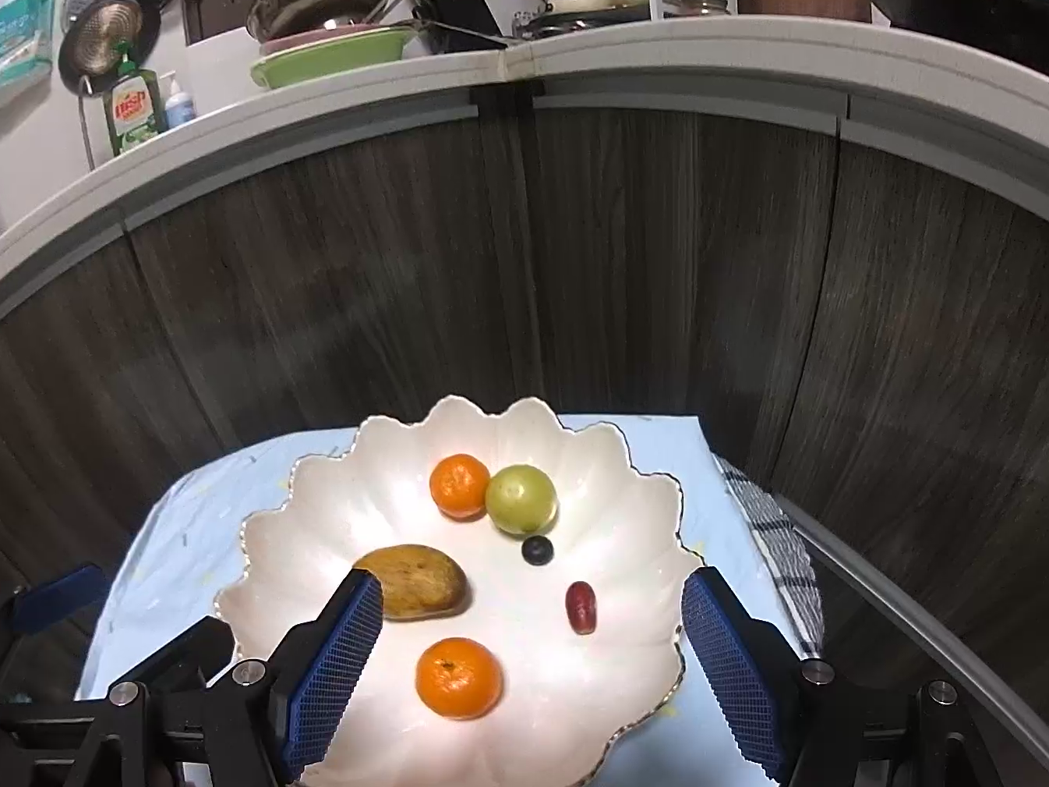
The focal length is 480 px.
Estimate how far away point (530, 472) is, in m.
0.320
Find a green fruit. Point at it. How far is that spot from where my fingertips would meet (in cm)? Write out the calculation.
Where the fingertips would meet: pixel (535, 576), depth ≈ 12.9 cm
Green fruit: pixel (522, 504), depth ≈ 31.2 cm
Ahead = object depth - fingertip depth = 31.2 - 12.9 = 18.3 cm
Right of the fingertips ≈ -0.7 cm
Down from the fingertips ≈ 0.3 cm
Total distance = √(ahead² + right² + down²) = √(18.3² + (-0.7)² + 0.3²) = 18.3 cm
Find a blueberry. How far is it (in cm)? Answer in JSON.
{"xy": [535, 549], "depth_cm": 31.5}
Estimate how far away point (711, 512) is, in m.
0.332
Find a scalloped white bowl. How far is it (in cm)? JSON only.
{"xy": [573, 693], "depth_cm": 24.4}
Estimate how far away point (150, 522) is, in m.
0.363
